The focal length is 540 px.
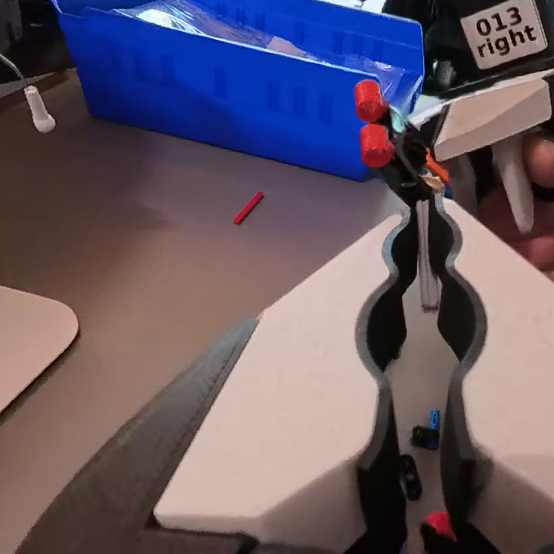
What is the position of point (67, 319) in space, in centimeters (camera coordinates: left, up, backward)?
(11.0, -2.3, -34.8)

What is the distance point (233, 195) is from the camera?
469 mm

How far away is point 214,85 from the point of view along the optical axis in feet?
1.605

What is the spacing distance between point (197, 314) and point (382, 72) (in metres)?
0.380

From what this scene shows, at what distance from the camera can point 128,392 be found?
31.1 cm

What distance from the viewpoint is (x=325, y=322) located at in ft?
0.311

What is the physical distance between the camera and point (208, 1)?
65.1cm

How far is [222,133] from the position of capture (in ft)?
1.705

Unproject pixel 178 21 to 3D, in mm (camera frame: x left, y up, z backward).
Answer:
(89, 254, -577)

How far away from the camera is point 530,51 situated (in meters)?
0.262

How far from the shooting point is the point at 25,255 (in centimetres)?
40.0

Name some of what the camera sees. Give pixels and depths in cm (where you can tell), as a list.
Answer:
- blue bin [237, 69]: 46.9 cm
- light grey axle [425, 268]
